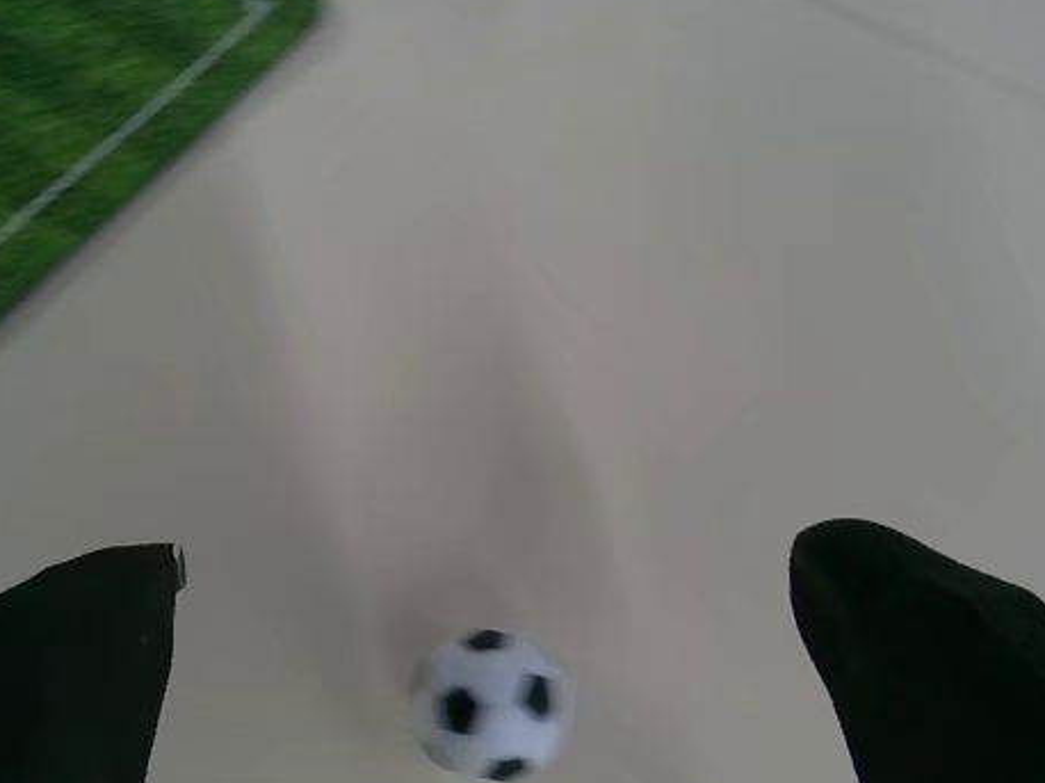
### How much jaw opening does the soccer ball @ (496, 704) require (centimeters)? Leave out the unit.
2.2

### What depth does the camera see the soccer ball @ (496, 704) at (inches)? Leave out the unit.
4.8

